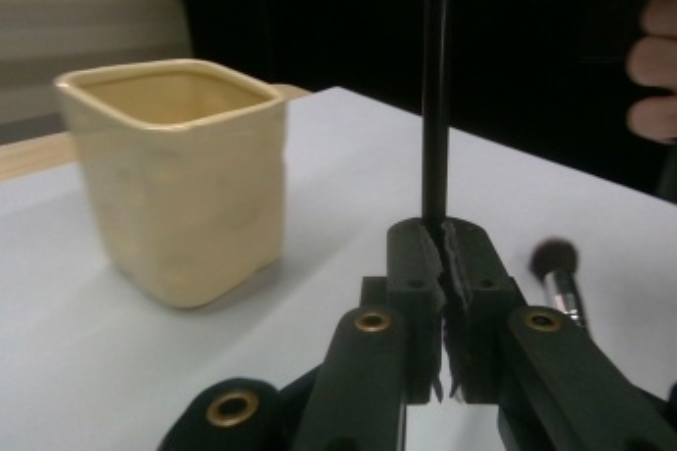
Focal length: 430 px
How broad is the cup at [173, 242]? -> 97mm
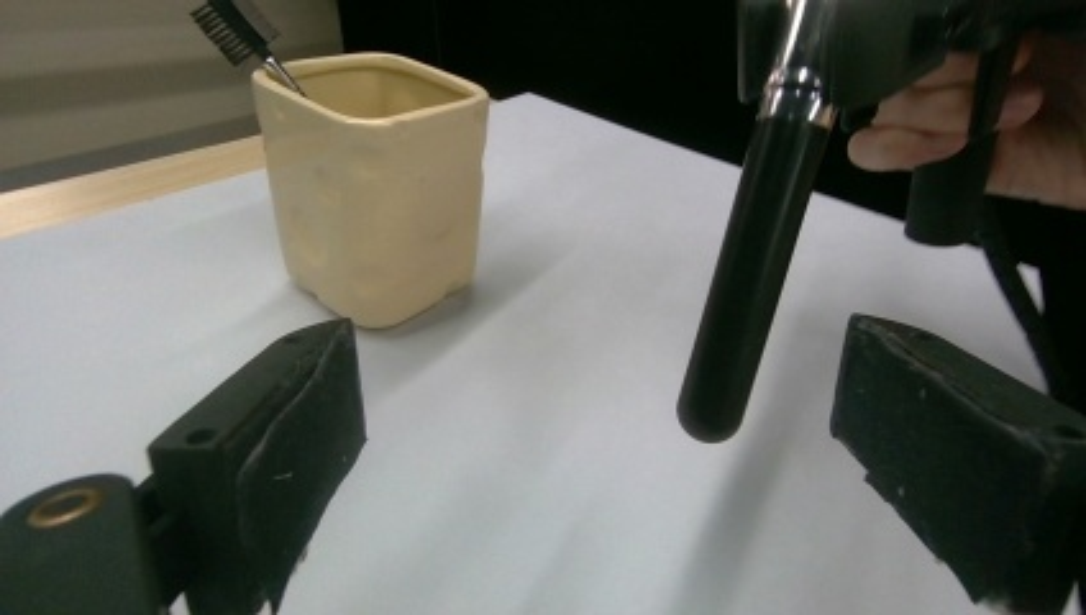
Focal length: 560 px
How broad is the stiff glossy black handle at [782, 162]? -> 15mm
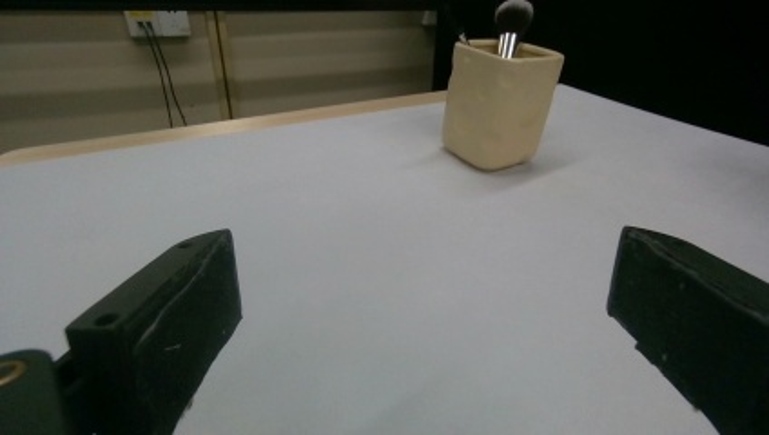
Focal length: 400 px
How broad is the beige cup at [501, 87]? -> 97mm
